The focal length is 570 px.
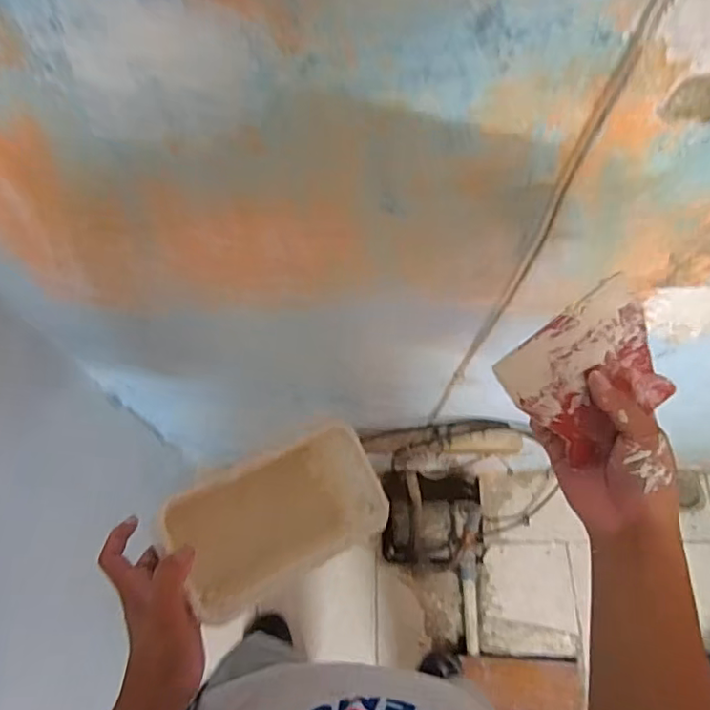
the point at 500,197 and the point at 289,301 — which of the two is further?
the point at 289,301

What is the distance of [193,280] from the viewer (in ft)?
2.31

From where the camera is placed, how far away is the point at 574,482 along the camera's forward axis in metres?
0.44

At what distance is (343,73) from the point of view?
41.8cm

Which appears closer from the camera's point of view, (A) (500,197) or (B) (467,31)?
(B) (467,31)

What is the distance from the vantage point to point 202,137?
478 mm

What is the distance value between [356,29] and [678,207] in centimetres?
36.4

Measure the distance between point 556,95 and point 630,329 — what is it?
7.37 inches

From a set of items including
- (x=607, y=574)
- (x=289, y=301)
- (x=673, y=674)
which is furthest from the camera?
(x=289, y=301)

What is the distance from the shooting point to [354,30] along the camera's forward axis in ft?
1.27

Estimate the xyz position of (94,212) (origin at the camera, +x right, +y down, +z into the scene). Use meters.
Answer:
(-0.259, -0.142, 0.571)

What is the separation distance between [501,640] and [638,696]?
1119mm

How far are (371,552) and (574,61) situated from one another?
1.26 m

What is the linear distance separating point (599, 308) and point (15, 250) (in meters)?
0.60

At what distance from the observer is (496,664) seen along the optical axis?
138.7cm

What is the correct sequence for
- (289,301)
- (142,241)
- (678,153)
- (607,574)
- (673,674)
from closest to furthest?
1. (673,674)
2. (607,574)
3. (678,153)
4. (142,241)
5. (289,301)

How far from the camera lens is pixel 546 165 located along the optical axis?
505 mm

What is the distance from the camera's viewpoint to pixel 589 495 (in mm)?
431

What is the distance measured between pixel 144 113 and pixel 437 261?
1.133 feet

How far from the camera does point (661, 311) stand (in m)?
0.74

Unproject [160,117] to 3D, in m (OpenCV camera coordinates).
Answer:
(-0.156, -0.191, 0.461)

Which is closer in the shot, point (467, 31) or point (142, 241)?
point (467, 31)

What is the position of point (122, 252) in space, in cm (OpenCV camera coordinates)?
(-26.4, -11.6, 65.0)
